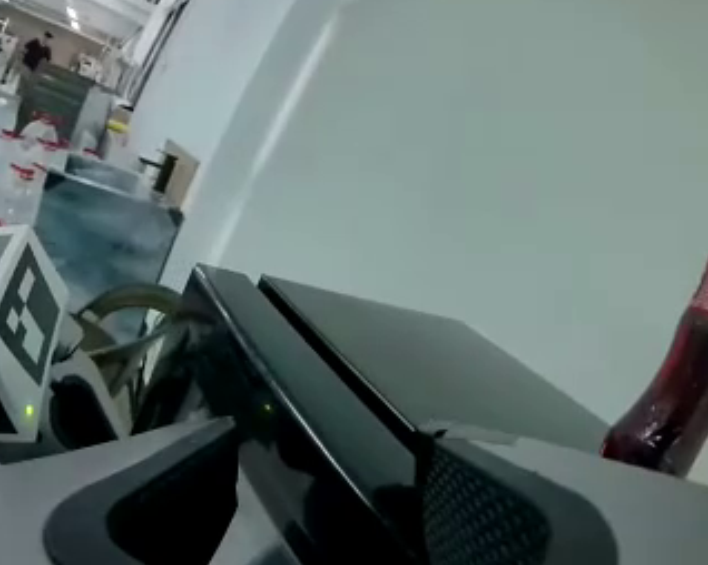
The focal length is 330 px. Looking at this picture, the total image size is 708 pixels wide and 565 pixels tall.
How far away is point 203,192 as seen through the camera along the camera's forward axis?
1.148 m

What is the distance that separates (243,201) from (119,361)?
2.705ft

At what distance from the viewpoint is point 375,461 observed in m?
0.111

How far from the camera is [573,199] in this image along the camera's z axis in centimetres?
57.1

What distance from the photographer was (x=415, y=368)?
171 millimetres

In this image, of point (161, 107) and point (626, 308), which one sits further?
point (161, 107)

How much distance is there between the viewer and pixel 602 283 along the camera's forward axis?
0.526 meters

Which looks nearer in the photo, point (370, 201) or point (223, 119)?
point (370, 201)

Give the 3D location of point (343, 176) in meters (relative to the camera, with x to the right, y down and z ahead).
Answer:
(-0.027, -0.309, 0.954)

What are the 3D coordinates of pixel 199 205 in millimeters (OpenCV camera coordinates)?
(-579, -286, 1161)

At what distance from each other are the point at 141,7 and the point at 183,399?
23.676ft

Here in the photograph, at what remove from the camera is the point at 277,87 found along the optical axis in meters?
1.114

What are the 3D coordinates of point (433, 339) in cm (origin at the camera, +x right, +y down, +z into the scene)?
(5.7, 4.1, 24.0)

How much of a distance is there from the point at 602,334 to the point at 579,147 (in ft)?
1.159

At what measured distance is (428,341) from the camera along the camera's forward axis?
231 millimetres

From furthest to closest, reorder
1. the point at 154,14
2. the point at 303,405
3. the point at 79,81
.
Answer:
the point at 154,14 → the point at 79,81 → the point at 303,405

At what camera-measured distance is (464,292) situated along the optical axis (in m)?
0.689

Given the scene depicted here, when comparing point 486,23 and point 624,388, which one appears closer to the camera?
point 624,388

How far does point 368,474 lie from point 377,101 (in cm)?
100.6

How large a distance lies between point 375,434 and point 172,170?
1.460m

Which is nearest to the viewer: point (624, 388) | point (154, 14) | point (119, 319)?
point (624, 388)

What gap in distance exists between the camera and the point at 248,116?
1.108 metres

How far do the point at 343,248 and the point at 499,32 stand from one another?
70.0 cm
